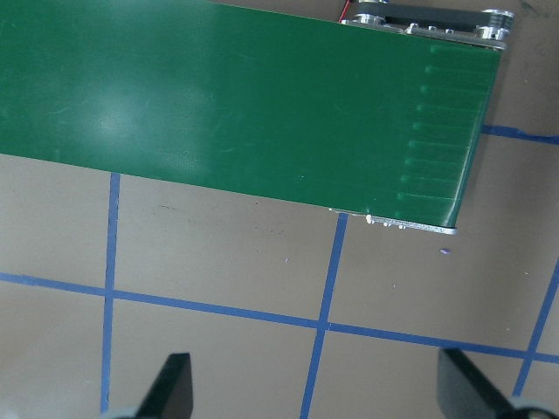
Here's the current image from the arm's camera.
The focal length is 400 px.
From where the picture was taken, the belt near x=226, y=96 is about 33.4cm away.
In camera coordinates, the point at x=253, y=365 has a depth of 48.1cm.
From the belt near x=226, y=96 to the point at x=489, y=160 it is 27.2cm.
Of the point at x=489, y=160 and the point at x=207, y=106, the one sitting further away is the point at x=489, y=160.
